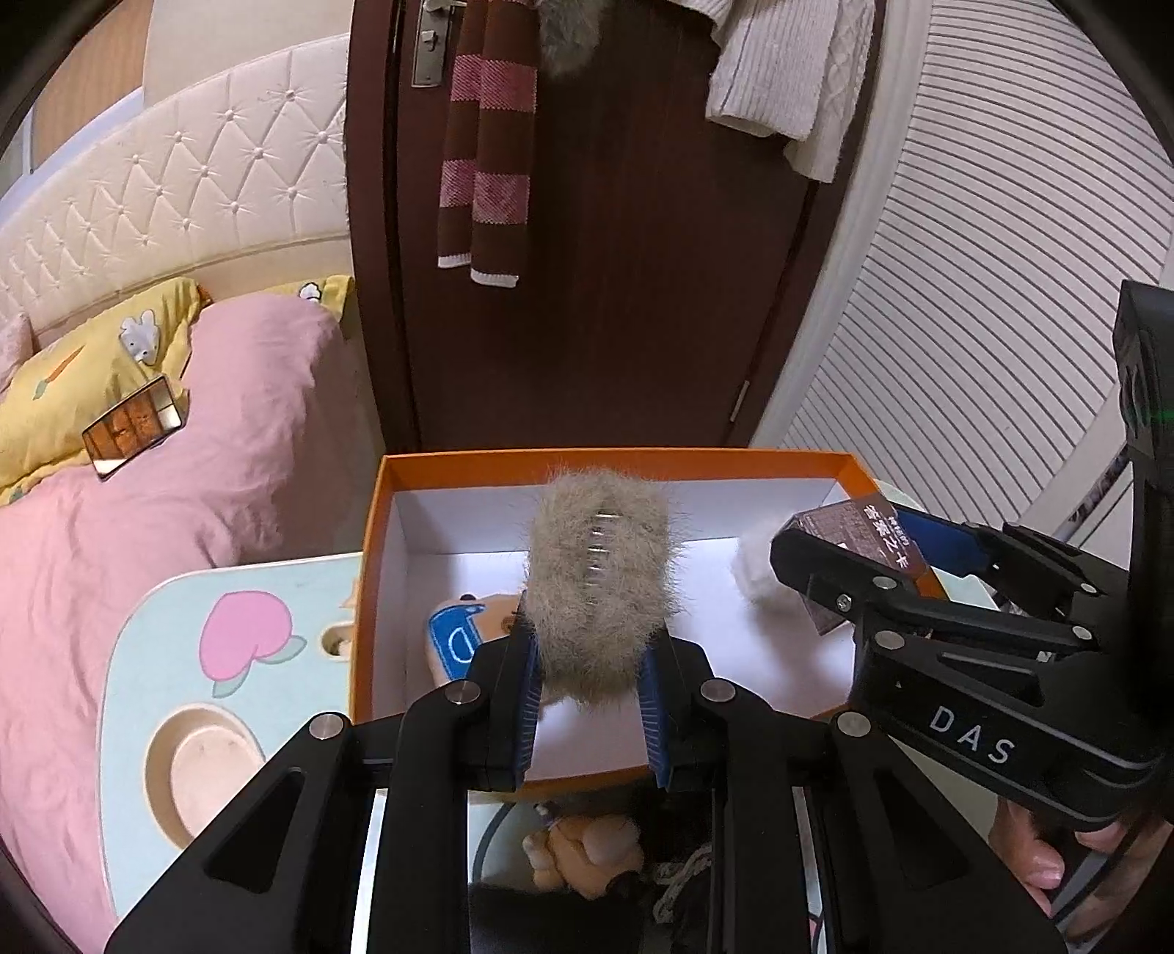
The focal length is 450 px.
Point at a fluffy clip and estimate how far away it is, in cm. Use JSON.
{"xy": [601, 538], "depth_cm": 10.2}
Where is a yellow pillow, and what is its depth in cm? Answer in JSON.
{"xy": [332, 289], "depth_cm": 56.1}
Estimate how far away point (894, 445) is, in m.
0.603
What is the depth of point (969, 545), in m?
0.120
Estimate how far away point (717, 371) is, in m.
0.847
